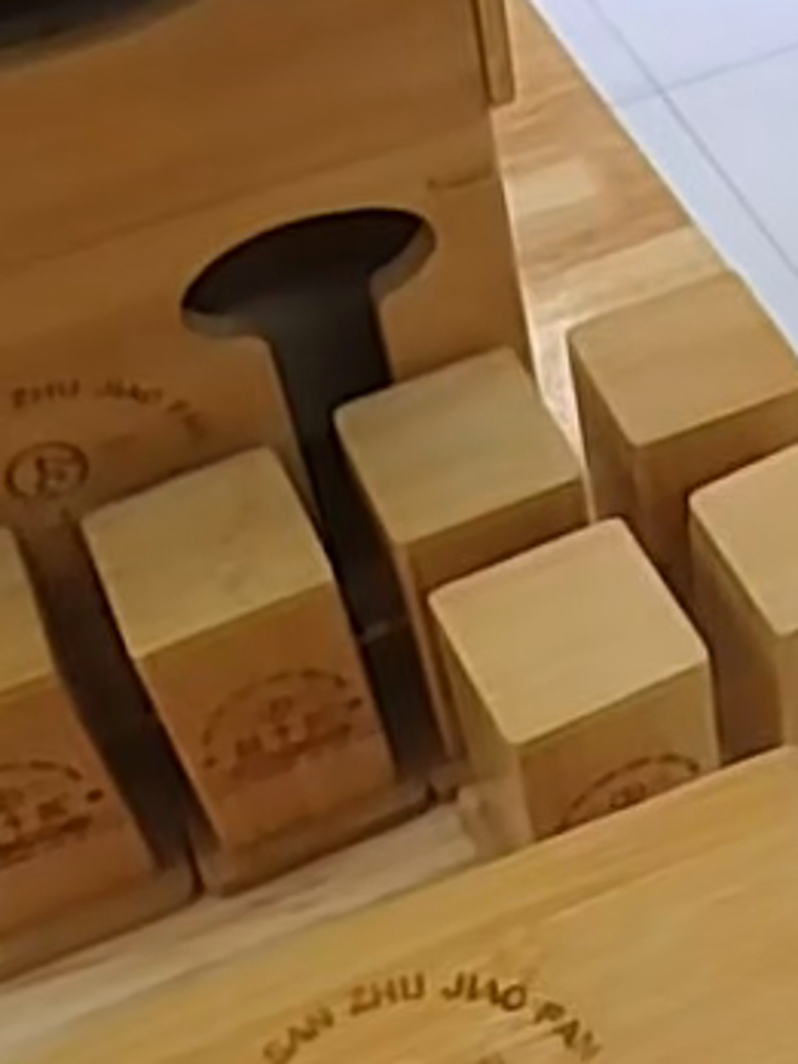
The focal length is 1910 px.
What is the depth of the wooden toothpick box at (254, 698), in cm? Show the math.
Endpoints: (172, 480), (322, 853)
True span ~ 9.0 cm
Apparent span = sqrt((322 - 172)**2 + (853 - 480)**2) = 402 px
Distance = focal length * true span / apparent span = 1910 * 9.0 / 402 = 42.8 cm
